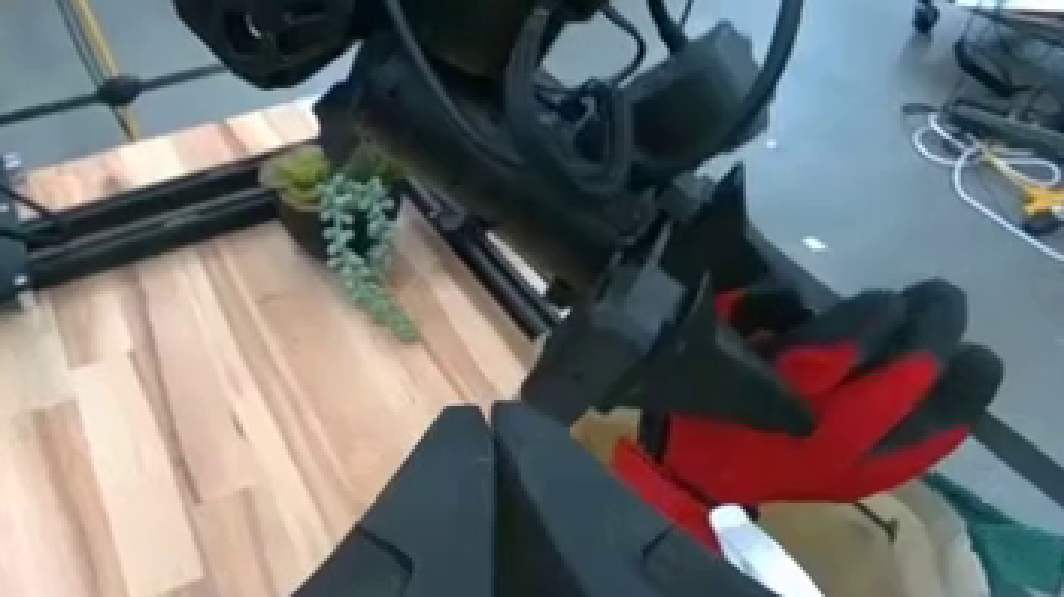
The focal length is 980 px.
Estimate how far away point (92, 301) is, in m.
0.739
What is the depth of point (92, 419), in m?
0.640
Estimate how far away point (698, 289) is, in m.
0.328
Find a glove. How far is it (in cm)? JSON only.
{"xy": [895, 383], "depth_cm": 33.6}
